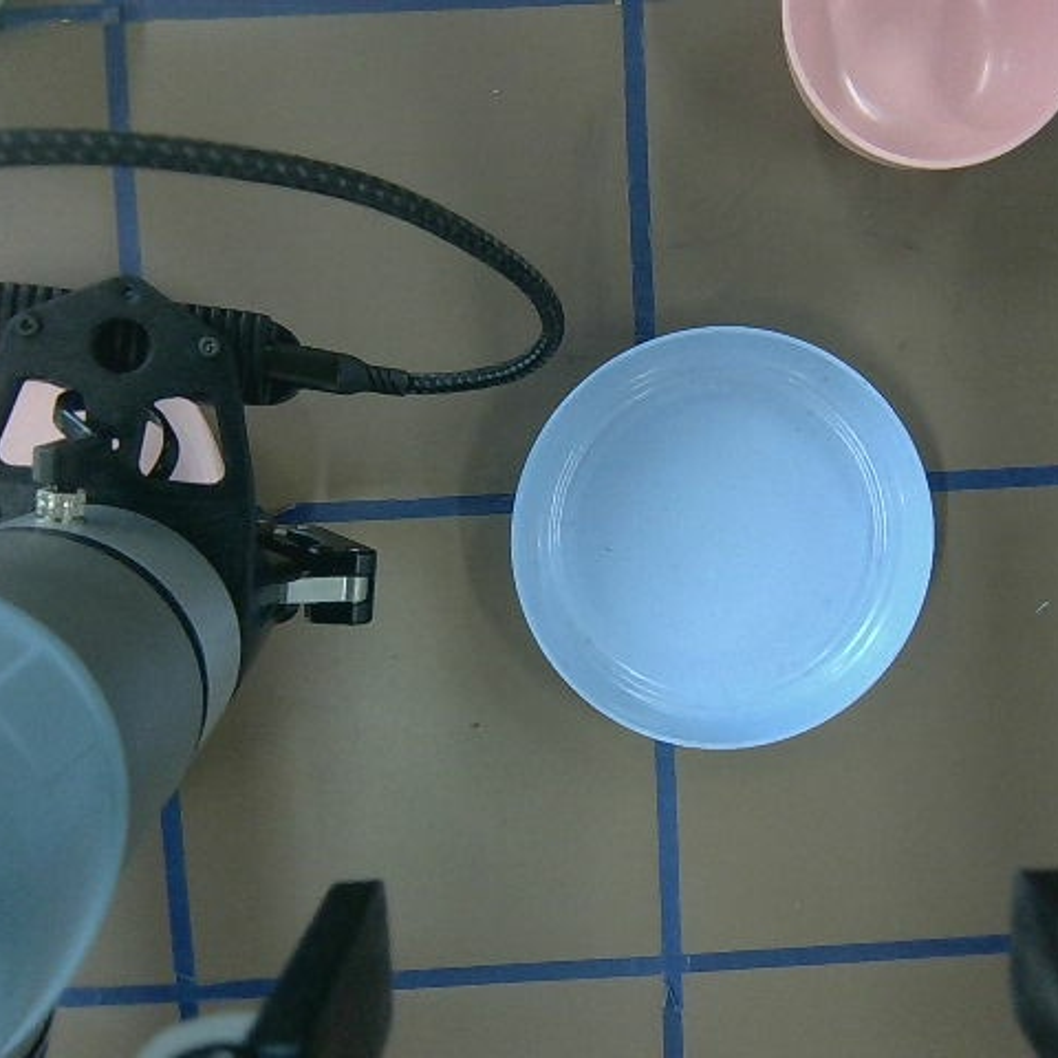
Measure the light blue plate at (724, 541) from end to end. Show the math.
Physical span ≈ 19.9 cm
Opposite edges: (515, 522), (931, 552)
Apparent span = √((931 − 515)² + (552 − 522)²) = 417 px
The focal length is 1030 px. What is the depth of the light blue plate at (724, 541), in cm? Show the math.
Distance from the camera = focal length × physical span ÷ apparent span = 1030 × 19.9 ÷ 417 = 49.2 cm
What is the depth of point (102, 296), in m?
0.27
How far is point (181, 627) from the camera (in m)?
0.22
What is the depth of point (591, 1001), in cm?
52.3
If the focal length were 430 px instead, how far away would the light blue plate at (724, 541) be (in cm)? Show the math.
Distance from the camera = focal length × physical span ÷ apparent span = 430 × 19.9 ÷ 417 = 20.5 cm
